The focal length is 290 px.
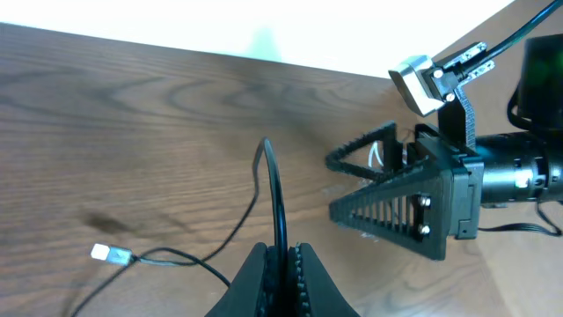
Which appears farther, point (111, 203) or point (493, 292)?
point (493, 292)

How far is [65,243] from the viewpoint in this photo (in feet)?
1.028

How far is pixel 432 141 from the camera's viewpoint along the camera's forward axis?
0.225m

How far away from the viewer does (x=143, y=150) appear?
40.2 centimetres

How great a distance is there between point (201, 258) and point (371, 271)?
0.343 meters

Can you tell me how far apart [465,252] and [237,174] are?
70.7cm

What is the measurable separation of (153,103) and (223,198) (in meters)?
0.181

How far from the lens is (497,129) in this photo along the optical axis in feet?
2.559

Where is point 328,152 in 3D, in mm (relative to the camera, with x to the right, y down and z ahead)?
(98, -13, 625)

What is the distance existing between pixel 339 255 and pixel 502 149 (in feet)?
1.224

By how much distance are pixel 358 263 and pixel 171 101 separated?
447 mm

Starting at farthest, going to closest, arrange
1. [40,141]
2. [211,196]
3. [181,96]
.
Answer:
1. [181,96]
2. [211,196]
3. [40,141]

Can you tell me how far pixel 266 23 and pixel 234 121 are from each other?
190 millimetres

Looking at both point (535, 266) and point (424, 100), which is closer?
point (424, 100)

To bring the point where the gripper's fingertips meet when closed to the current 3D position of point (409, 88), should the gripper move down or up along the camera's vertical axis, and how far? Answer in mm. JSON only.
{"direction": "up", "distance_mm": 84}

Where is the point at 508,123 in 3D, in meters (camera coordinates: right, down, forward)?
(0.603, -0.095, 0.760)

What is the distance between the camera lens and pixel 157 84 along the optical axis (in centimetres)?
45.5

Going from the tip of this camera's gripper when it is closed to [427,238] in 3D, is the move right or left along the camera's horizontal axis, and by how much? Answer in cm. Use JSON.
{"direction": "right", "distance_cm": 9.5}

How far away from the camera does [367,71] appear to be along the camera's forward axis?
84.5 centimetres

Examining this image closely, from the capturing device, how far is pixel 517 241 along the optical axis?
77.1cm

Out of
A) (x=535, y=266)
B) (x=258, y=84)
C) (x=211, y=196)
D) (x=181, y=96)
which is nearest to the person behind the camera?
(x=211, y=196)

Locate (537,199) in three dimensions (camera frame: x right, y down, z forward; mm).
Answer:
(187, 30, 208)

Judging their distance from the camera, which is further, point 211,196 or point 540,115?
point 211,196

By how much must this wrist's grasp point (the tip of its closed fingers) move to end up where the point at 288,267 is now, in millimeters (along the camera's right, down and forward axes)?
(3, -2, -10)

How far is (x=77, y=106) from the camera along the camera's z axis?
37.5 cm

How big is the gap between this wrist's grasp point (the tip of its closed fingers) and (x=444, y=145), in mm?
177

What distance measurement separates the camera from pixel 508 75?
29.45 inches
